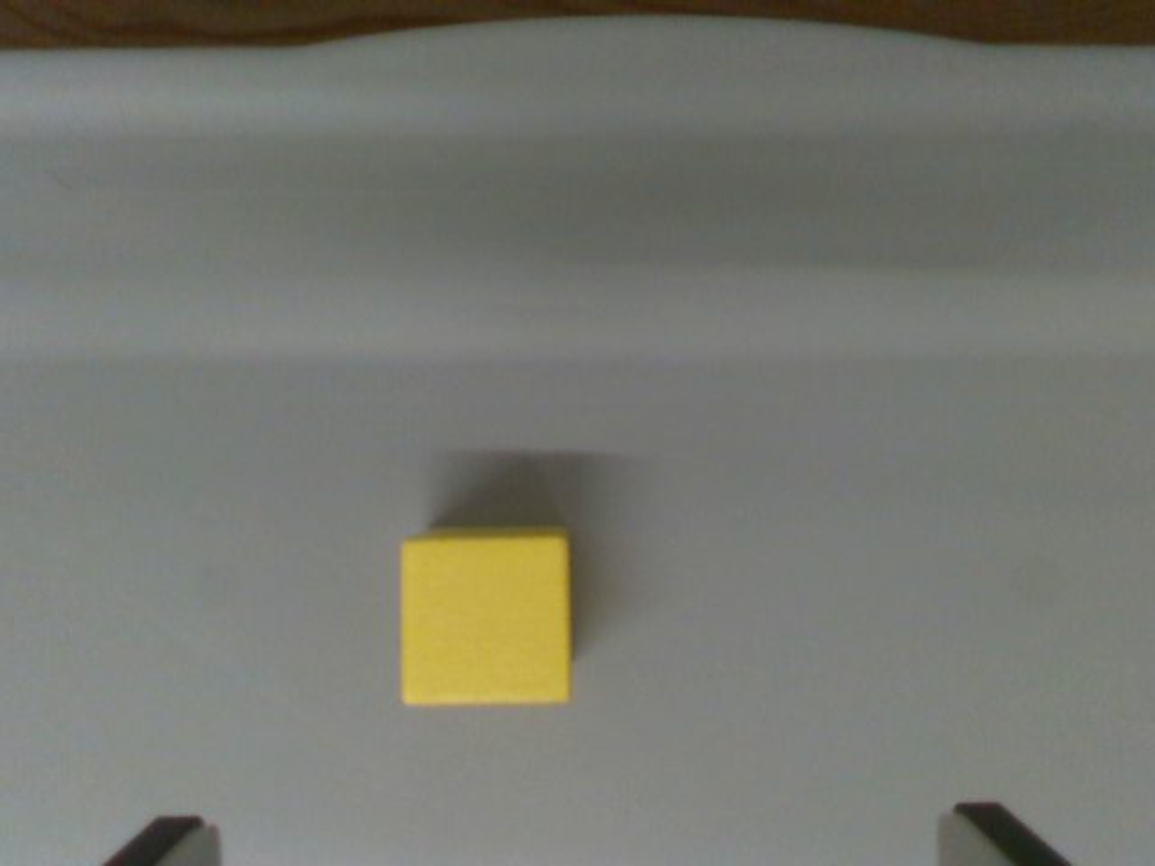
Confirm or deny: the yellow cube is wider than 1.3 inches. yes
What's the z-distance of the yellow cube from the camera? 11.4 inches
